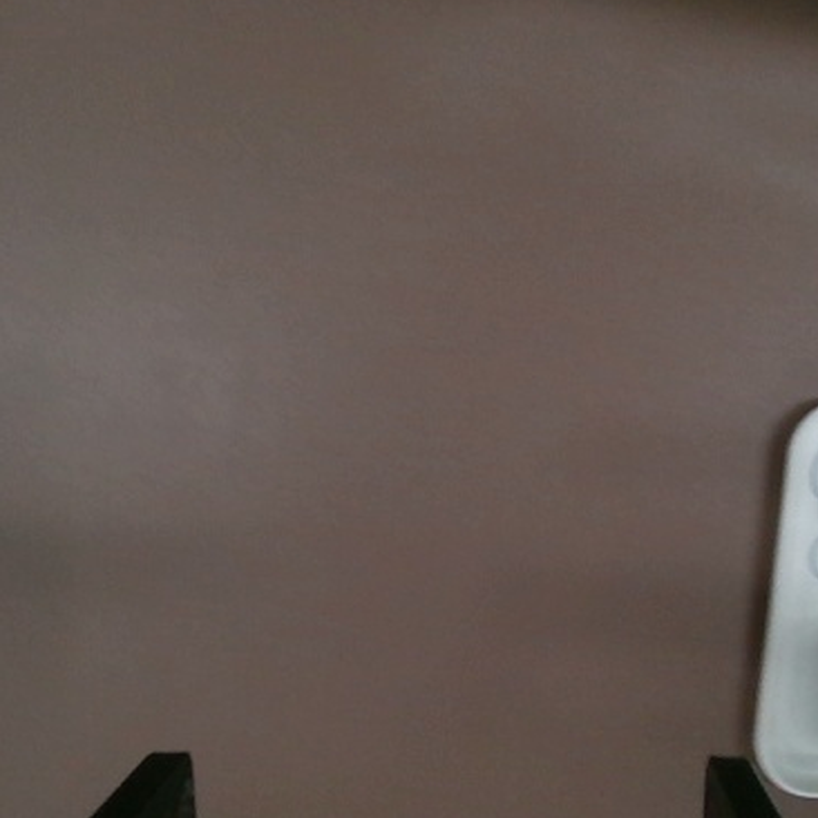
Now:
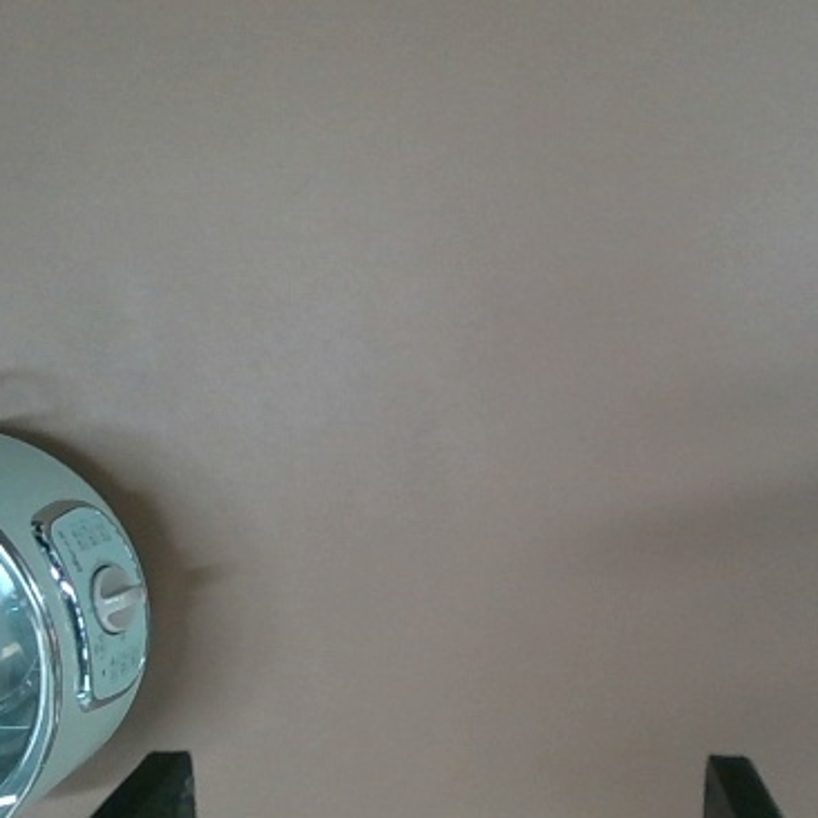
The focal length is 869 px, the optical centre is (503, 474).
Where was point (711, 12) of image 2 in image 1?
[528, 263]
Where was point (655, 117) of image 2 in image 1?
[429, 360]
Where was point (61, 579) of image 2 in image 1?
out of view
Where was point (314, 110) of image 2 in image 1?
[27, 223]
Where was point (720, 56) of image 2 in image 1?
[524, 316]
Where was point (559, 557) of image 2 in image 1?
out of view
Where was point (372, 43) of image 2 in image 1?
[121, 169]
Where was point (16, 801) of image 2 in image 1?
out of view
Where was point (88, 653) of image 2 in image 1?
out of view
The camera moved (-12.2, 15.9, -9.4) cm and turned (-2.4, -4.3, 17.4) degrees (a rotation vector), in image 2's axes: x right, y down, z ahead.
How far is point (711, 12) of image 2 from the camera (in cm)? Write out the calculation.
In image 1: (528, 263)
Lens distortion: small
Without the rotation = (528, 263) rotated by (2.4, 4.3, -17.4) degrees = (522, 216)
Shift in y = 216 − 12 = 204 px
Pixels from centre = 216 − 474 = -258 px
Depth = (focal length × move down − pixels from centre × move ahead) ÷ shift = (869 × 15.9 − (-258) × (-9.4)) ÷ 204 = (13817.1 − 2425.2) ÷ 204 = 11391.9 ÷ 204 = 55.8 cm
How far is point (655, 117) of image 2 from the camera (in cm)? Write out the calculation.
In image 1: (429, 360)
Lens distortion: small
Without the rotation = (429, 360) rotated by (2.4, 4.3, -17.4) degrees = (457, 342)
Shift in y = 342 − 117 = 225 px
Pixels from centre = 342 − 474 = -132 px
Depth = (focal length × move down − pixels from centre × move ahead) ÷ shift = (869 × 15.9 − (-132) × (-9.4)) ÷ 225 = (13817.1 − 1240.8) ÷ 225 = 12576.3 ÷ 225 = 55.9 cm
